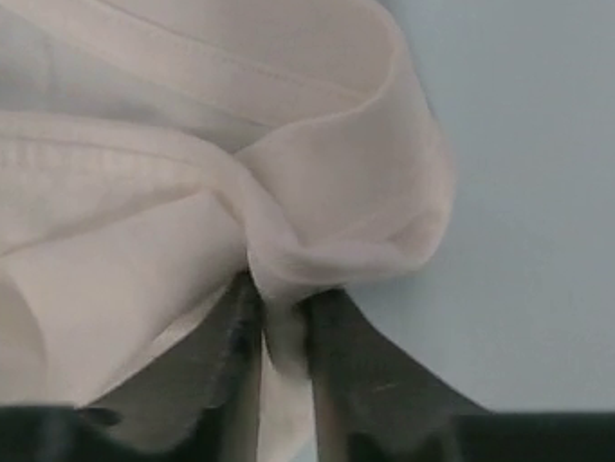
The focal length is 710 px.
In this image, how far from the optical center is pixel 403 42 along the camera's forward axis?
128 millimetres

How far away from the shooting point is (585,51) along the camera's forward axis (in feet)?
0.425

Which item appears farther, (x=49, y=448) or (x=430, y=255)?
(x=430, y=255)

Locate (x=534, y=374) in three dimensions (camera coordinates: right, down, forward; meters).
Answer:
(0.049, 0.031, 0.154)

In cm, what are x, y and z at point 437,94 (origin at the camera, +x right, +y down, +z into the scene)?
(2.5, -2.6, 13.4)

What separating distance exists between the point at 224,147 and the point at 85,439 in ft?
0.338

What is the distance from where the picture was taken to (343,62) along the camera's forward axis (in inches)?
5.15

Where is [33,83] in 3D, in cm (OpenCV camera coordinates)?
(-5.3, -2.8, 13.4)

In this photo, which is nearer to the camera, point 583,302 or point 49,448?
point 49,448

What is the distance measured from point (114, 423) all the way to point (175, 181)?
2.73 inches

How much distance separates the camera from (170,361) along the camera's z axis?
0.096 metres

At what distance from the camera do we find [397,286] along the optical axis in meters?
0.148

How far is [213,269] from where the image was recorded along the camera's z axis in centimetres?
13.9

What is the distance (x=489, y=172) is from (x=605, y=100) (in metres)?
0.025

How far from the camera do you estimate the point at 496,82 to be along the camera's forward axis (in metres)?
0.133

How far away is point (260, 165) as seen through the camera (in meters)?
0.134

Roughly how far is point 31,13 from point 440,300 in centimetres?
9.9

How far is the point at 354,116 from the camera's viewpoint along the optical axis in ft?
0.429

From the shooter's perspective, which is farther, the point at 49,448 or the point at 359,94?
the point at 359,94

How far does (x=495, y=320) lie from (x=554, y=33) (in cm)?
5.9

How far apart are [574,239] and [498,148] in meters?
0.025
